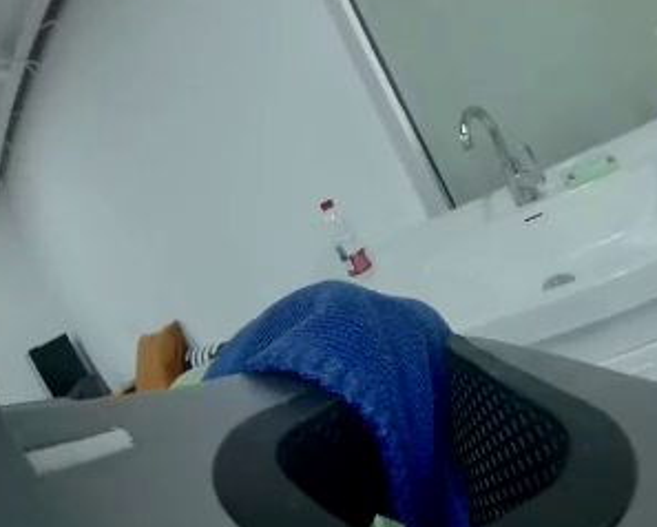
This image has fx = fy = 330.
1. Is the surface at 487,43 in front of the surface at 202,131, as seen from the camera? (Y/N)
Y
2. Guess how far the surface at 512,67 is from the lens. (in cm) No need to be exact. Write numbers in words.
seventy-one centimetres
3. Could you estimate how far the surface at 211,96 is from the camera (cm)? No need to be exact. Write numbers in words.
one hundred nine centimetres
4. Next: the surface at 416,187 or the surface at 622,344, which is closer to the camera?
the surface at 622,344
5. What's the depth to the surface at 259,32 (cm)? No need to be exact. Write numbers in words.
ninety centimetres
6. What is the Euclidean distance between the surface at 416,187 and the surface at 622,344 (cm)? No need to be exact. Write numbers in words.
sixty-four centimetres
7. For the log: distance between the surface at 512,67 and the surface at 202,131 (cm)? No need to be exact. Write numbers in words.
one hundred seven centimetres
